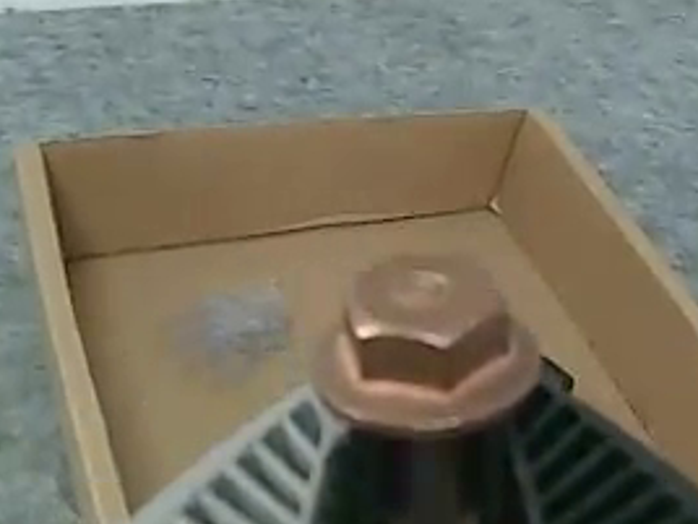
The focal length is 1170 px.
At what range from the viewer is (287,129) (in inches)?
13.05

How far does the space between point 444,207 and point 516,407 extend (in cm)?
26.3

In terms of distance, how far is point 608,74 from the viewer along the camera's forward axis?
458 millimetres

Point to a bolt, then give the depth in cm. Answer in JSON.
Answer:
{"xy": [415, 345], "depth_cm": 10.6}

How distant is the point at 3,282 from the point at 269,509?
0.812 ft

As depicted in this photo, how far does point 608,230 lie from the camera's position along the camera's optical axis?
32.6cm

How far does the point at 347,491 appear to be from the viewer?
0.105 metres

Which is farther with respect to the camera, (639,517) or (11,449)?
(11,449)

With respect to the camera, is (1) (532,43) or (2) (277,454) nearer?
(2) (277,454)

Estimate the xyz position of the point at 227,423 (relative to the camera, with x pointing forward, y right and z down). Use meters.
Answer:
(0.295, -0.029, 0.039)

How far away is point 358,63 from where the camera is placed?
445 millimetres

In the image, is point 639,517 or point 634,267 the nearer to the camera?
point 639,517

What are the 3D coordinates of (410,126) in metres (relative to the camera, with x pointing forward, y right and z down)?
(0.345, 0.018, -0.040)

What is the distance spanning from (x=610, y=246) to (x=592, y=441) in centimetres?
23.0

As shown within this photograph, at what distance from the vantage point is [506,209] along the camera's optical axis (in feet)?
1.220

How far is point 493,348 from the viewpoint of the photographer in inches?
4.23

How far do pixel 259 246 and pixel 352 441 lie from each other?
240 mm

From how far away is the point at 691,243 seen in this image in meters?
0.373
